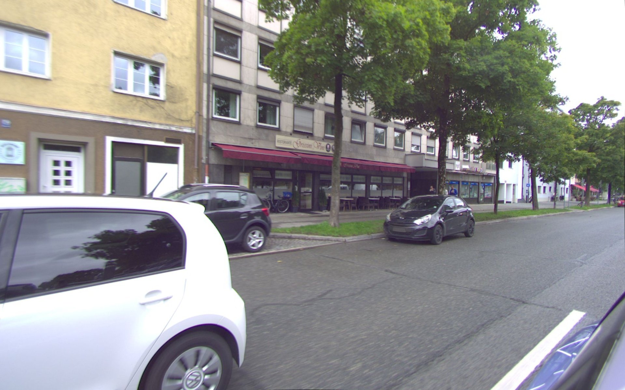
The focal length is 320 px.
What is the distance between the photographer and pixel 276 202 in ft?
52.8

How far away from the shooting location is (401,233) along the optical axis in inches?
386

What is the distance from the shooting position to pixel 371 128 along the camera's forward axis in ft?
69.9

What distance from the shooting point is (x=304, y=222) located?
1287cm

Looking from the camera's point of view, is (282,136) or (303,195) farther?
(303,195)

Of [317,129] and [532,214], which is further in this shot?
[532,214]

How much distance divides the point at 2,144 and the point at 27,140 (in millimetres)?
611

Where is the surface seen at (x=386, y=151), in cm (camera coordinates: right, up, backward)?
(545, 267, -2248)

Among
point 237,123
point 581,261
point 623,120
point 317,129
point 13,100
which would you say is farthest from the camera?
point 623,120

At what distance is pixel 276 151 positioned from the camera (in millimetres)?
15611

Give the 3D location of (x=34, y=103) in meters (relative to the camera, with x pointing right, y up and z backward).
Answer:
(-8.64, 2.66, -10.21)

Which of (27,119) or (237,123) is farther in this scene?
(237,123)

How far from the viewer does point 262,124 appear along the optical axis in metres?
15.8

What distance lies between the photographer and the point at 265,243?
26.8ft

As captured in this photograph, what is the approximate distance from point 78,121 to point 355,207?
14.9 meters

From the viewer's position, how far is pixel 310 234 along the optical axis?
33.5 feet

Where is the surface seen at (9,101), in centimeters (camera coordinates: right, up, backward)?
(-909, 264, -982)

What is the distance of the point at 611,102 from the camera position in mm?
36878

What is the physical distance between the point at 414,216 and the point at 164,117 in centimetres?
1004

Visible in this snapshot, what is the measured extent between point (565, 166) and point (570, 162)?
868mm

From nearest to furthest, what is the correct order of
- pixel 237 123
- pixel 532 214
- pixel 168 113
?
pixel 168 113
pixel 237 123
pixel 532 214

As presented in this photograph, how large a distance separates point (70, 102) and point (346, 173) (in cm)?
1394

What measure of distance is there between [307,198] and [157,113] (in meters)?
9.02
